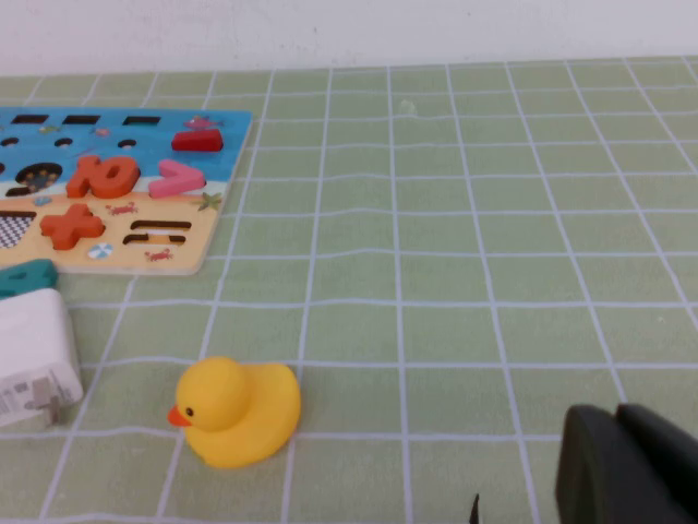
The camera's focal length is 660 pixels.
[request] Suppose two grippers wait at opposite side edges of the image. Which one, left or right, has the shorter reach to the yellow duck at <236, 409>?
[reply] Left.
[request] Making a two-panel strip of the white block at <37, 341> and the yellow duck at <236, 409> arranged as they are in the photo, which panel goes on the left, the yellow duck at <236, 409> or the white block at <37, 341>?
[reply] The white block.
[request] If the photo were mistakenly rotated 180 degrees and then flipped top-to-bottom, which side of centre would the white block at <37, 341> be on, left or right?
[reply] Right.
